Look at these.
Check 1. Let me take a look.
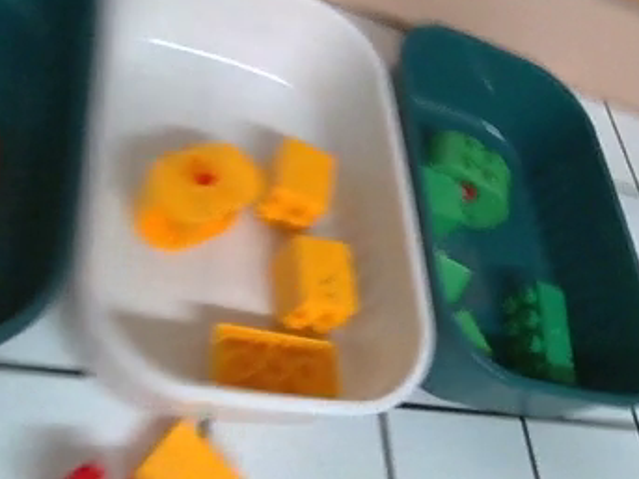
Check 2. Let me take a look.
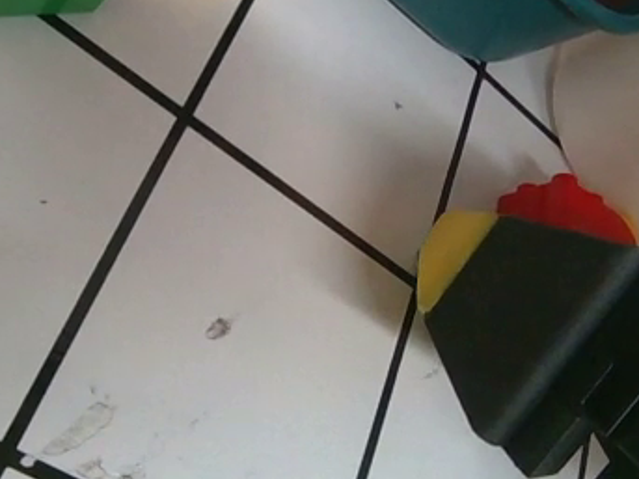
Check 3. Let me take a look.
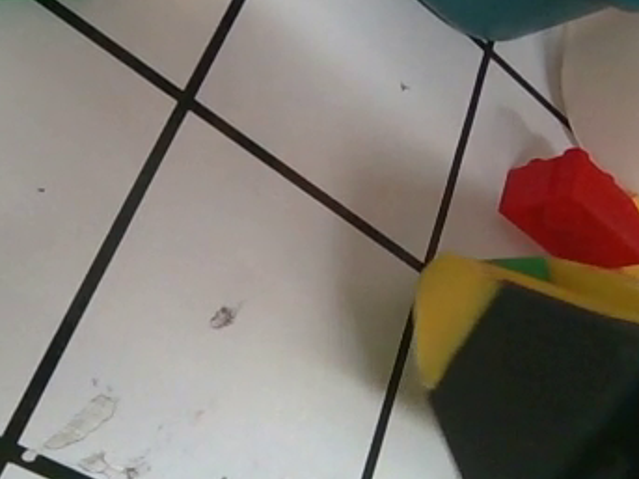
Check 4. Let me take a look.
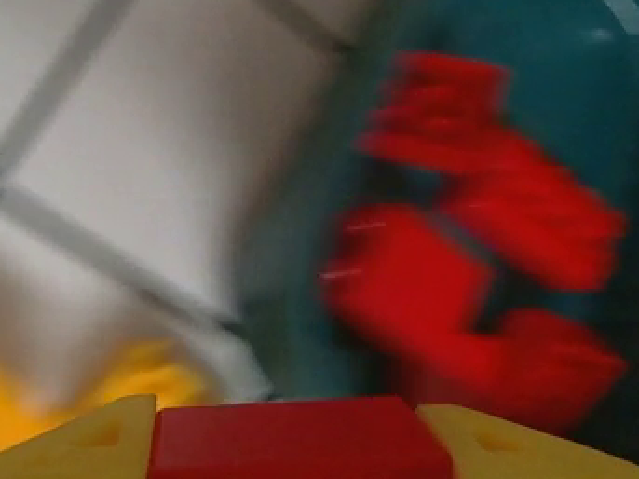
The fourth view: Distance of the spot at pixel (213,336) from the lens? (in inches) 8.5 inches.
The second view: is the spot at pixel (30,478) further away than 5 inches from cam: Yes.
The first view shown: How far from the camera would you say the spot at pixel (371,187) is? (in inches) 15.9 inches.
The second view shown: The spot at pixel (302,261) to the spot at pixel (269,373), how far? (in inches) 1.4 inches.
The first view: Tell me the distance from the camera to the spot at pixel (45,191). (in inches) 12.8 inches.
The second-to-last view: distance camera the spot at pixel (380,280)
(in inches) 9.3 inches.
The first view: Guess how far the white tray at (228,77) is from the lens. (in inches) 17.5 inches.
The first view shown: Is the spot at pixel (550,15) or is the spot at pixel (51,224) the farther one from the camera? The spot at pixel (550,15).
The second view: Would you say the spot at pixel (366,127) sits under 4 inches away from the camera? No.
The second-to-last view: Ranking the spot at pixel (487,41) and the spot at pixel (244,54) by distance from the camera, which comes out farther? The spot at pixel (487,41).
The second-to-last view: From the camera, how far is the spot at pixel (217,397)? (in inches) 7.7 inches.
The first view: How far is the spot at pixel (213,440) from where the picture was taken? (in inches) 13.4 inches.
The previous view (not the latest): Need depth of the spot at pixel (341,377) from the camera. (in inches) 8.7 inches.
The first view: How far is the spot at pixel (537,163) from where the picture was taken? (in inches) 21.2 inches.
